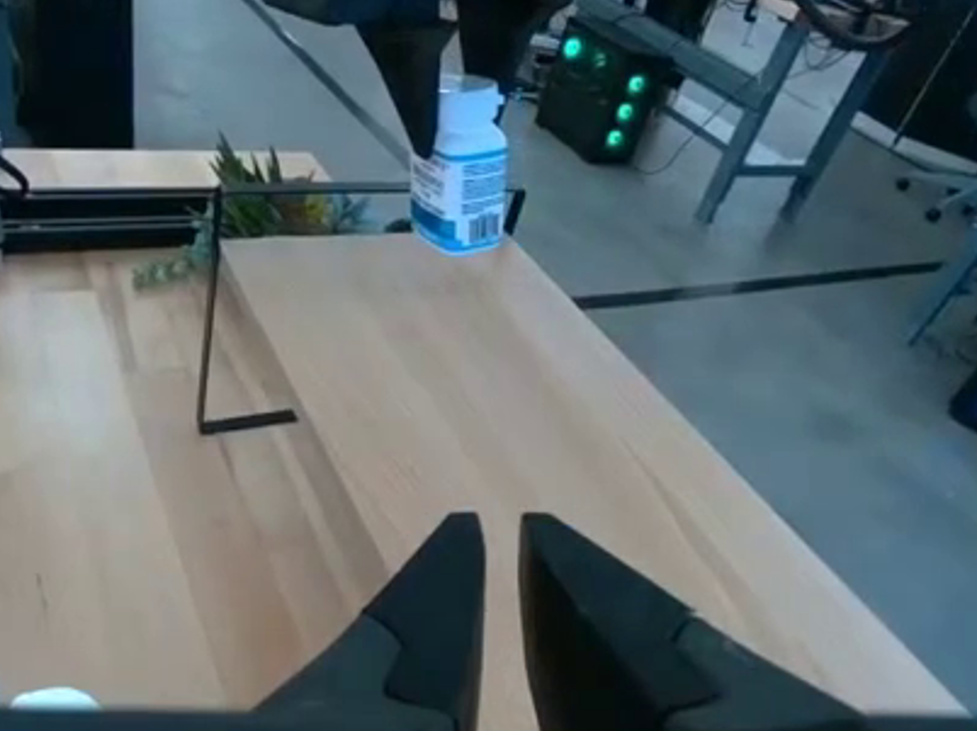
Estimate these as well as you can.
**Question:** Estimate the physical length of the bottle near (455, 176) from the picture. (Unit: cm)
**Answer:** 9

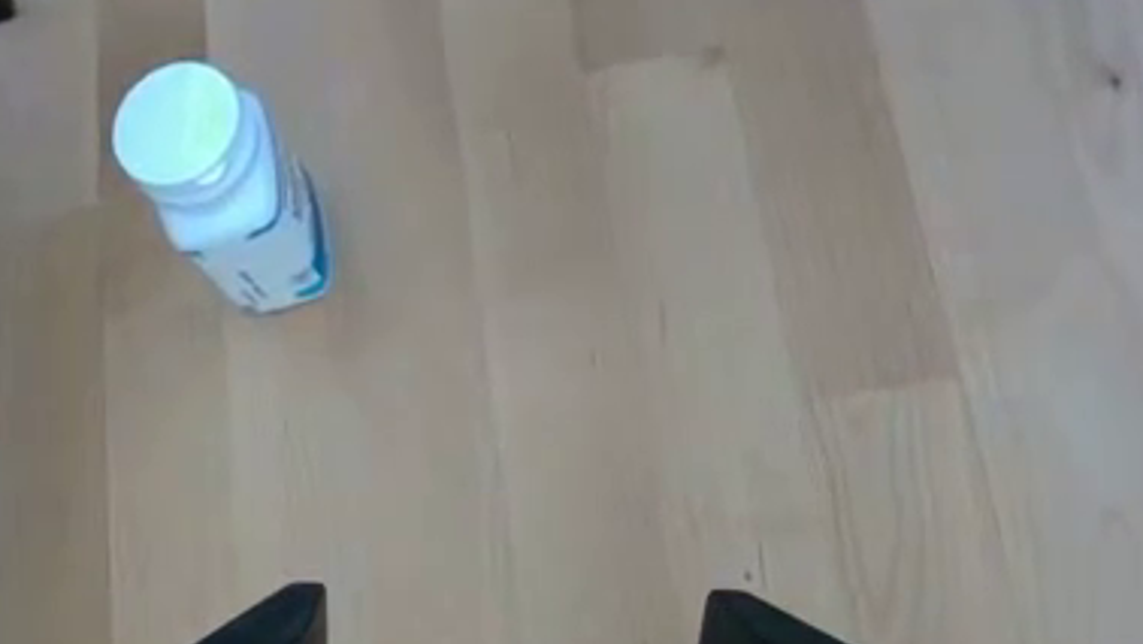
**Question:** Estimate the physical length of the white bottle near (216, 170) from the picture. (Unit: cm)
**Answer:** 9

